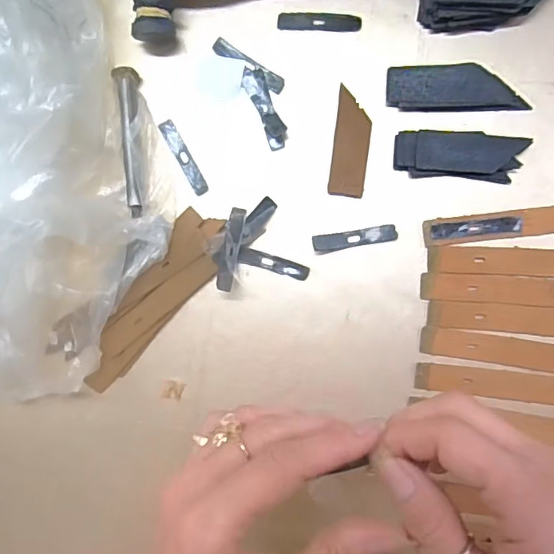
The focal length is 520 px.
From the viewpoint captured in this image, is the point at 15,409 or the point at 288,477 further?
the point at 15,409

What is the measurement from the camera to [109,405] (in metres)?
0.34

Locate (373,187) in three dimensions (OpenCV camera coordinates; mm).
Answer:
(60, -56, 328)

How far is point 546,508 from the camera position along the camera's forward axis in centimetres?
18.0

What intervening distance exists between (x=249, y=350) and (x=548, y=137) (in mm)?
224

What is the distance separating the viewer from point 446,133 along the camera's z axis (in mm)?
319

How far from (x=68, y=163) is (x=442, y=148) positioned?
22.6cm

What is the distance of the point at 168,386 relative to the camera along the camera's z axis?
336 millimetres

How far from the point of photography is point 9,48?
0.27 m

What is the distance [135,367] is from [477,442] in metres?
0.22

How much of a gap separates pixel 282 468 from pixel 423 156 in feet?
0.68

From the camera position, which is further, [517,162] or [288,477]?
[517,162]

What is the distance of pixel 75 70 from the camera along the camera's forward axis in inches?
12.16

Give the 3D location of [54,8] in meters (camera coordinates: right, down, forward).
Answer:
(-0.127, -0.153, 0.293)

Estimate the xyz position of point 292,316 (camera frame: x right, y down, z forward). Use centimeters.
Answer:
(1.0, 2.5, 33.2)

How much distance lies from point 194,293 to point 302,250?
2.94 inches

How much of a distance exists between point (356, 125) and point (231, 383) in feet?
0.59

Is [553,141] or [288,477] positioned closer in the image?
[288,477]

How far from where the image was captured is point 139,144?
0.34m

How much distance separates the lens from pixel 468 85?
31.8 centimetres

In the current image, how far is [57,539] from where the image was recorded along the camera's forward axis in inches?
13.56
